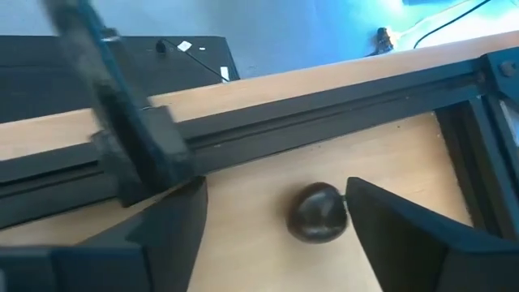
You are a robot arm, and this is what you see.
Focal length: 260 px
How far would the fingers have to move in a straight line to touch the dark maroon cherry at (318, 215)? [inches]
0.6 inches

